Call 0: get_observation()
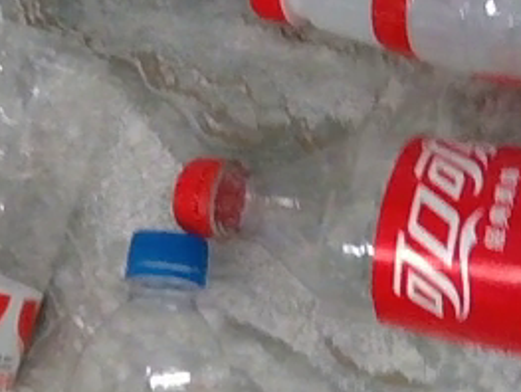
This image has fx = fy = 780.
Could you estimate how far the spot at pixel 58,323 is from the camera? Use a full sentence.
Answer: The distance between the camera and the spot at pixel 58,323 comes out to 33.8 cm.
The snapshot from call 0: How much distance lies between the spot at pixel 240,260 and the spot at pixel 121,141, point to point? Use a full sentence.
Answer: The actual distance between the spot at pixel 240,260 and the spot at pixel 121,141 is close to 8.3 cm.
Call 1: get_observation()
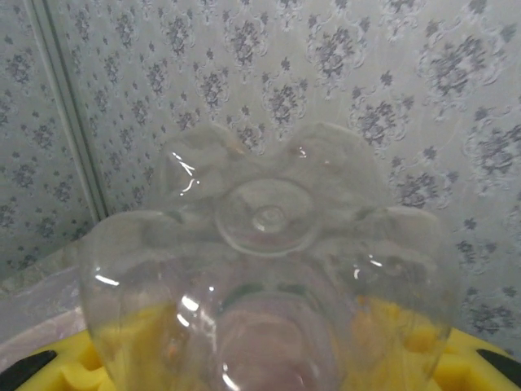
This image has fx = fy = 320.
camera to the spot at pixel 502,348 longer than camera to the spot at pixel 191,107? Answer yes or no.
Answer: No
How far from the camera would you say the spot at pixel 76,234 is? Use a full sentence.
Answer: The distance between the camera and the spot at pixel 76,234 comes out to 76.5 cm.
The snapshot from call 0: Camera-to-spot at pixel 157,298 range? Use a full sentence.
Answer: In camera coordinates, the spot at pixel 157,298 has a depth of 28.4 cm.
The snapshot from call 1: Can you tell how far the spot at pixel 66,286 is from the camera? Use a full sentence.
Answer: The distance between the camera and the spot at pixel 66,286 comes out to 20.9 cm.
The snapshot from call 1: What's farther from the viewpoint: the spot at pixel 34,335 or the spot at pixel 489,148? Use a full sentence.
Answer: In terms of distance to the camera, between the spot at pixel 34,335 and the spot at pixel 489,148 the larger belongs to the spot at pixel 489,148.
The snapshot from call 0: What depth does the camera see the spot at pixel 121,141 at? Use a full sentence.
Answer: Relative to the camera, the spot at pixel 121,141 sits at a depth of 35.0 cm.
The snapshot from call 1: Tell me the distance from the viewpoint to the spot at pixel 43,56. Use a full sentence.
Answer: The spot at pixel 43,56 appears at a camera distance of 58.7 cm.
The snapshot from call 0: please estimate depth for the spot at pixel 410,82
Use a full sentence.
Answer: In camera coordinates, the spot at pixel 410,82 has a depth of 30.7 cm.
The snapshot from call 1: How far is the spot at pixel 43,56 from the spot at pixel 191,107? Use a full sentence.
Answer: The spot at pixel 191,107 lies at a distance from the spot at pixel 43,56 of about 34.2 cm.
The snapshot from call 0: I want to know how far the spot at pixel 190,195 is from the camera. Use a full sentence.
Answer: The camera is separated from the spot at pixel 190,195 by 28.1 cm.
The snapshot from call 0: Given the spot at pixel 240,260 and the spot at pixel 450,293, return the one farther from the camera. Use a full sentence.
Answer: Checking the spot at pixel 240,260 against the spot at pixel 450,293, the farther from the camera turns out to be the spot at pixel 240,260.
